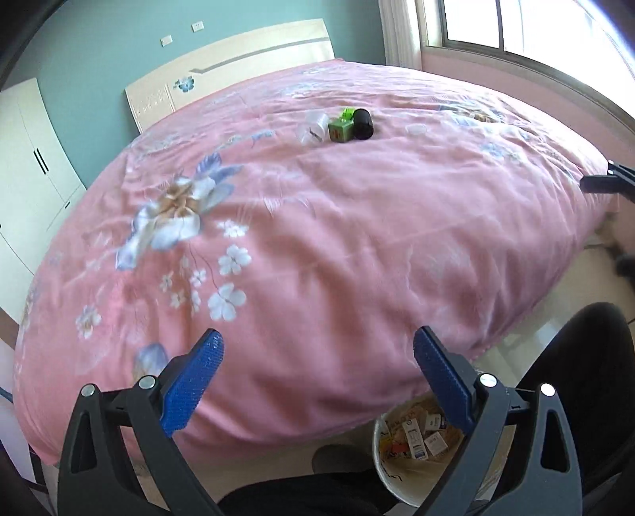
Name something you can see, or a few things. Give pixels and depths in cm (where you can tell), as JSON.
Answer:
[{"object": "clear cup", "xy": [314, 126]}, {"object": "green box", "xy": [340, 129], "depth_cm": 33.2}, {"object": "pink bed", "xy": [318, 238], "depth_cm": 19.7}, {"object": "black cylinder", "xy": [363, 124], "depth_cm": 32.6}]

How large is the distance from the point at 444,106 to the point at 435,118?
0.351 feet

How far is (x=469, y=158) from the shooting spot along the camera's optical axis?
0.822 feet

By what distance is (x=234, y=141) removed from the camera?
413 millimetres

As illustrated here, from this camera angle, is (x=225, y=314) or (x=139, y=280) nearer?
(x=225, y=314)

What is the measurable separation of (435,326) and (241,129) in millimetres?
543

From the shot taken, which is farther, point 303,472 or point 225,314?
point 303,472

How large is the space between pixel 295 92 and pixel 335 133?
21.31 inches

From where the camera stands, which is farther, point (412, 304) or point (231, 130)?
point (231, 130)

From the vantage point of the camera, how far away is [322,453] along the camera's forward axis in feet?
1.596

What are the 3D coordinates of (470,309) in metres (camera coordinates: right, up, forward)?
(0.131, -0.040, 0.179)

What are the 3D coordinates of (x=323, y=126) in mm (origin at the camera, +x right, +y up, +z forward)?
(5, 208, 328)

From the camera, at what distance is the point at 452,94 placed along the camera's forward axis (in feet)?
1.528

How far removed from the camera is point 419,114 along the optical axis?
1.231ft

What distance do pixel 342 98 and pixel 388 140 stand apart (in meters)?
0.308

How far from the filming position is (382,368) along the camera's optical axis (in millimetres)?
164

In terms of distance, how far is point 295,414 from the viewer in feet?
0.512

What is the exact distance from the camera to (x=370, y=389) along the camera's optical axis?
164mm
